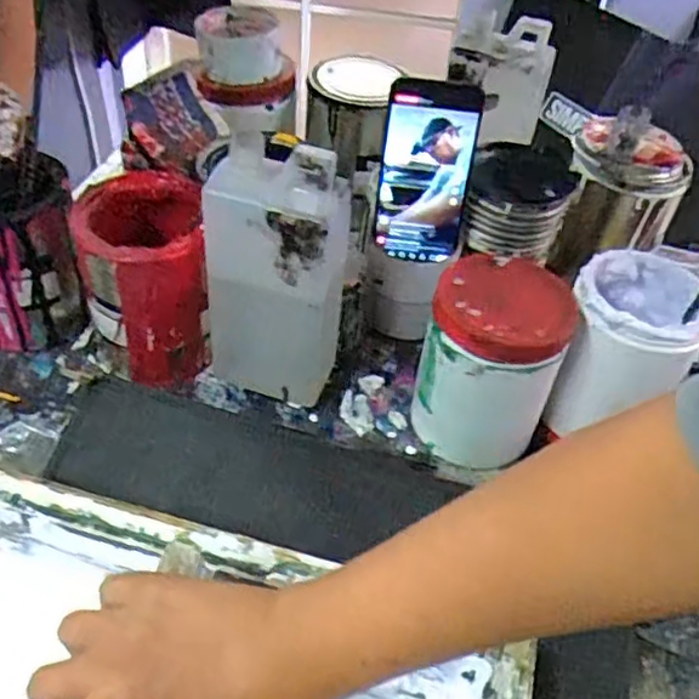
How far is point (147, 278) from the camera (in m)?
0.544
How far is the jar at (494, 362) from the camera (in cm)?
56.0
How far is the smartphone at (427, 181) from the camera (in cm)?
61.0
